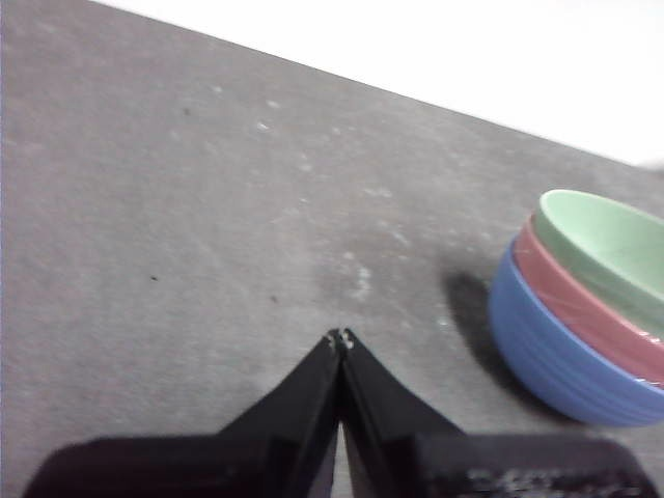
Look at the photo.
[INFO] the red bowl at (626, 344) L-R distance from jaws: 14.7 cm to the right
[INFO] lateral correction for the green bowl at (609, 243): 19.9 cm to the right
[INFO] the green bowl at (609, 243) along-axis offset from the gripper tips: 21.5 cm
[INFO] end effector to the red bowl at (626, 344) axial: 9.6 cm
